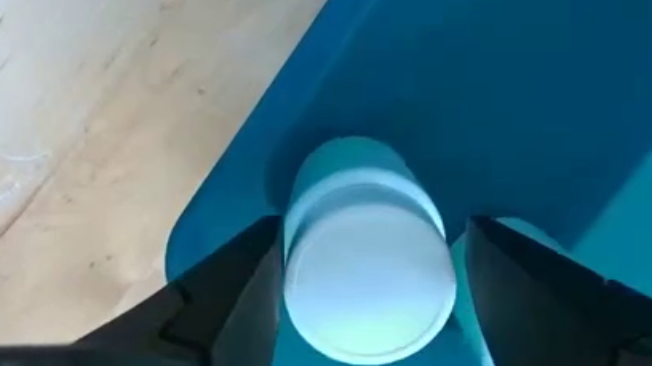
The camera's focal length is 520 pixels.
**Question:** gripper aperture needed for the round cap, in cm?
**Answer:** 3.2

